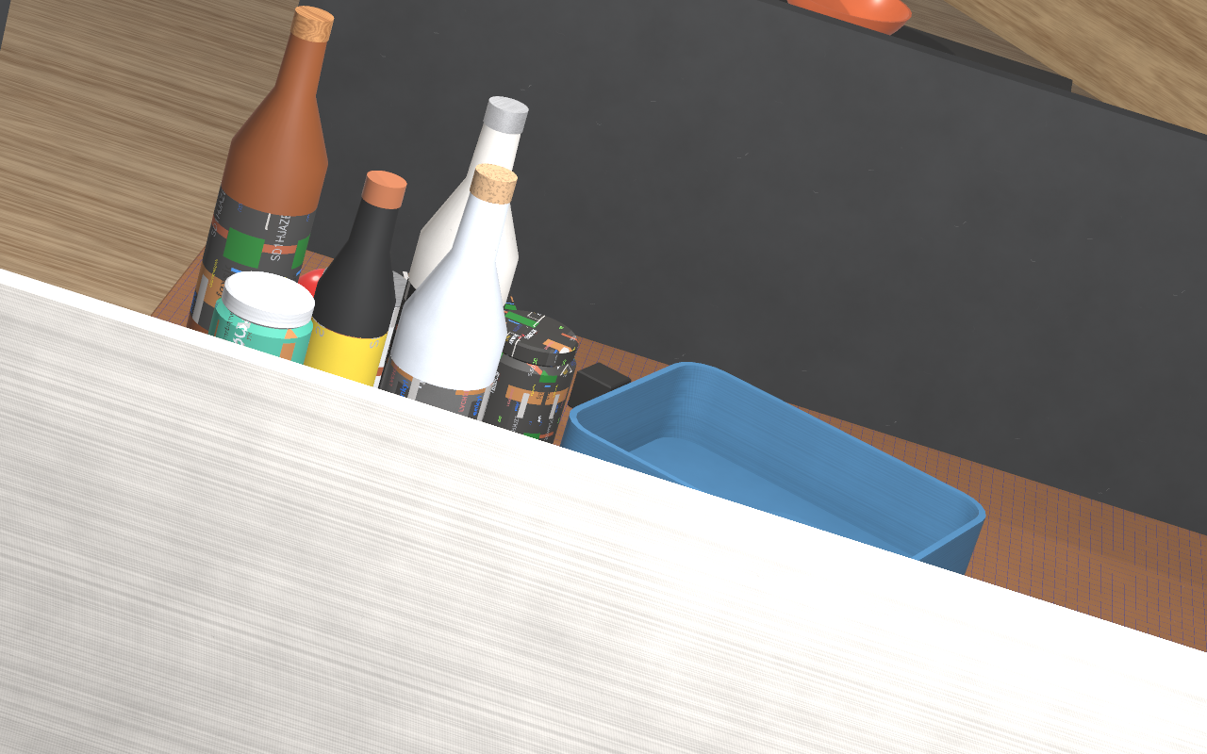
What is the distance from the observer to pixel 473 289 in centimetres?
225.2

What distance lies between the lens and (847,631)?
1.911 meters

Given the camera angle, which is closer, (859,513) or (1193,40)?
(859,513)

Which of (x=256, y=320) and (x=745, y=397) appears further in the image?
(x=745, y=397)

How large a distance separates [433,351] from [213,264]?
307 mm

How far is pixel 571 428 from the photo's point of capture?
246.8cm

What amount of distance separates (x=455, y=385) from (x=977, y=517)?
47.6 cm

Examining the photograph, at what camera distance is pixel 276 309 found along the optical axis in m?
2.301

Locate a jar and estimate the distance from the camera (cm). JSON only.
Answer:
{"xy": [532, 376], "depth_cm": 250.6}

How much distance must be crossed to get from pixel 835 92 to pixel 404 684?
105.7cm

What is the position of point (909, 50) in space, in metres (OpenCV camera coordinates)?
(0.269, -0.287, 2.848)

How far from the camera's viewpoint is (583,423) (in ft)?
8.225

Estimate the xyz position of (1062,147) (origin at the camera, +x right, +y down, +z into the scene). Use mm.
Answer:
(405, -203, 2860)

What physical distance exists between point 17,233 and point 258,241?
75.71 inches

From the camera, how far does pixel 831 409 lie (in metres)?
2.985

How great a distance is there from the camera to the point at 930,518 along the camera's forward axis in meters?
2.564

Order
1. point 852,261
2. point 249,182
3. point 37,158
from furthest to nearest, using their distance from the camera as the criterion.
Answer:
point 37,158 > point 852,261 > point 249,182

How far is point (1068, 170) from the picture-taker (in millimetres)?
2867
